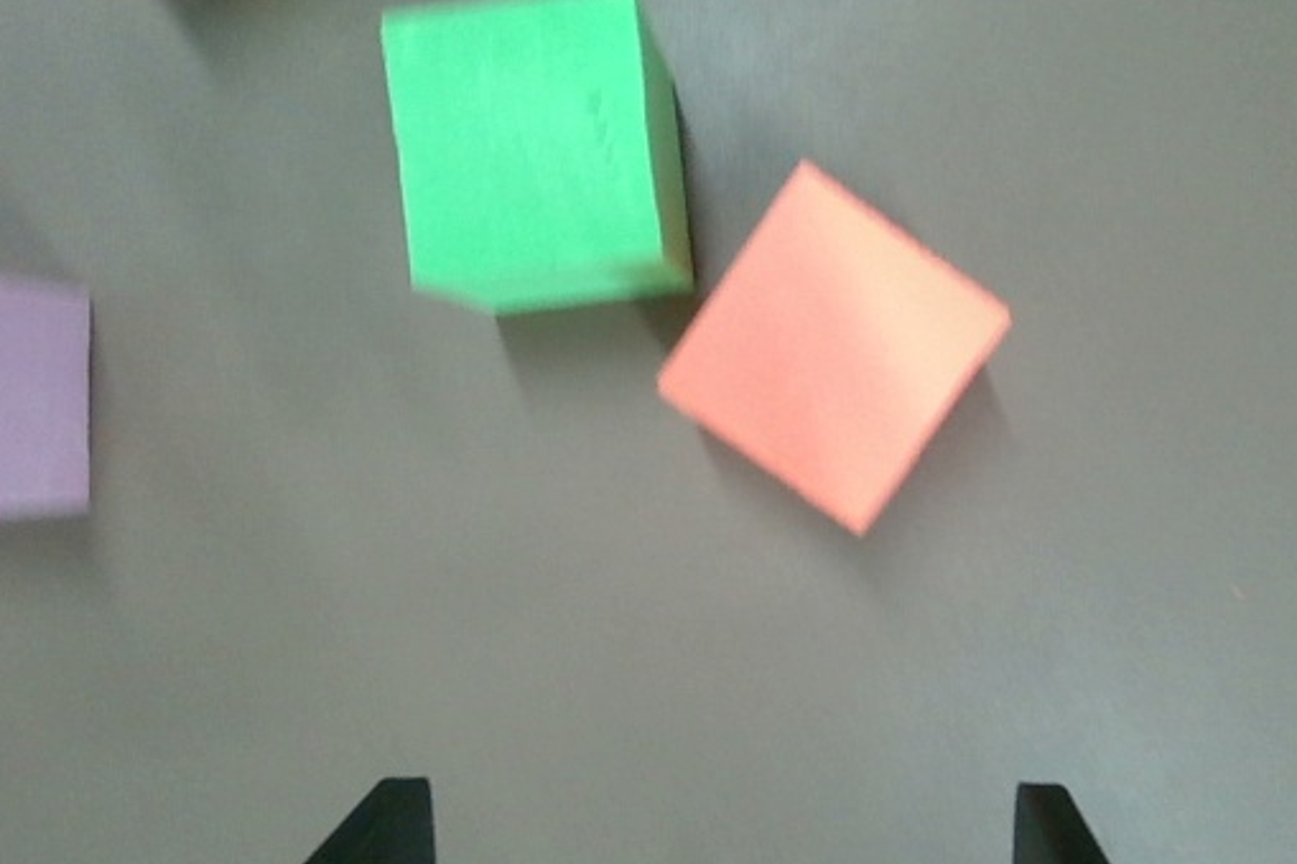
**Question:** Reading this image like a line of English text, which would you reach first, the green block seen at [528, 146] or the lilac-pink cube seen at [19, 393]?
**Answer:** The lilac-pink cube.

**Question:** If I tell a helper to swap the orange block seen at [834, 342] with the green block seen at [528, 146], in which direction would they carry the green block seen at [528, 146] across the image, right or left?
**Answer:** Right.

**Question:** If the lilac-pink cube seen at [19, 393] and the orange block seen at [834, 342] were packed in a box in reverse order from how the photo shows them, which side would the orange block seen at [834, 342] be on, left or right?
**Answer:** Left.

